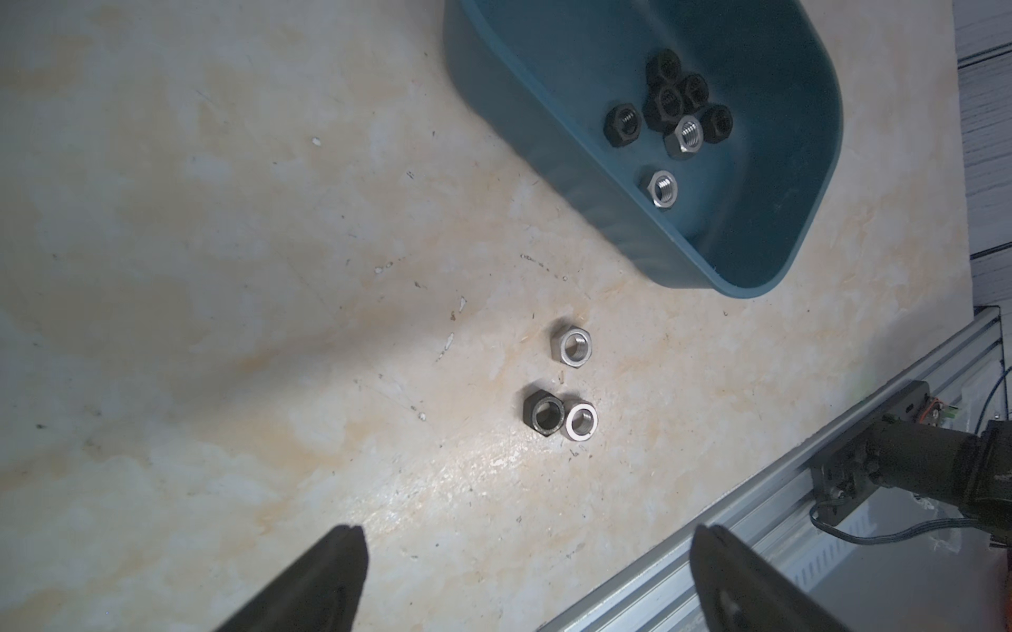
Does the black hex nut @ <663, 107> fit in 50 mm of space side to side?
yes
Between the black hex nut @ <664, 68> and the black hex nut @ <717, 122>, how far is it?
57 mm
